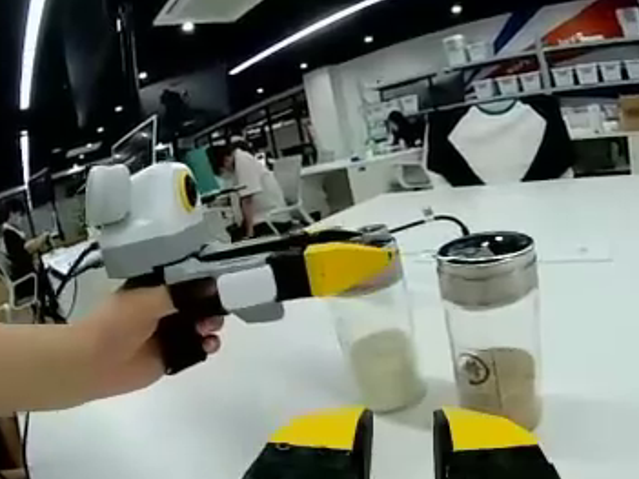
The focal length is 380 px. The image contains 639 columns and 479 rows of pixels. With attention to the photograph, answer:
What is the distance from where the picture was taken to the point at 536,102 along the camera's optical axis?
40.23 inches

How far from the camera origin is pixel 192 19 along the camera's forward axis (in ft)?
10.107

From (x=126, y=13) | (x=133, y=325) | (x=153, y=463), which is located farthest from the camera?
(x=126, y=13)

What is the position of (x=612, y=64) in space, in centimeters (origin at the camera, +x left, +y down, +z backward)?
(-339.4, -216.5, -326.1)

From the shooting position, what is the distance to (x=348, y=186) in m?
4.267

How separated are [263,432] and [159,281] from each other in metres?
0.141

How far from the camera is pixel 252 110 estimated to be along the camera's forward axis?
5894mm

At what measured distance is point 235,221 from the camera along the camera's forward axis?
2.574 metres

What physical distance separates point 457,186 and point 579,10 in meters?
4.716

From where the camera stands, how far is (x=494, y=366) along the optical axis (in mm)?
180

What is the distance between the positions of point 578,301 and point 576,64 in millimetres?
4990

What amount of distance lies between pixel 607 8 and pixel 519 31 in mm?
1349

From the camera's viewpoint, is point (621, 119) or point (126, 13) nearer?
point (126, 13)

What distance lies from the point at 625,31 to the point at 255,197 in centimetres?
462.9

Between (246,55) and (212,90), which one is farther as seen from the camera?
(246,55)

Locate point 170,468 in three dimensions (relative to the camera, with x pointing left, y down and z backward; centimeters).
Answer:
(12.4, 17.2, -24.3)

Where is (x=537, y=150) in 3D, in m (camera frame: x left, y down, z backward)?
(-0.652, -0.276, -1.007)

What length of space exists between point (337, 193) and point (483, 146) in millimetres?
3348

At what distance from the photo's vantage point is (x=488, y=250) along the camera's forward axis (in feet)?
0.585

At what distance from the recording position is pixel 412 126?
4.426 metres

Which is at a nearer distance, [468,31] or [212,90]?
[212,90]

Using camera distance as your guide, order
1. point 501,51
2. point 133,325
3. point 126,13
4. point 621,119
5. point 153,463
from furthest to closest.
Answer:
1. point 501,51
2. point 621,119
3. point 126,13
4. point 153,463
5. point 133,325

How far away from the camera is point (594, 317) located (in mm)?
276
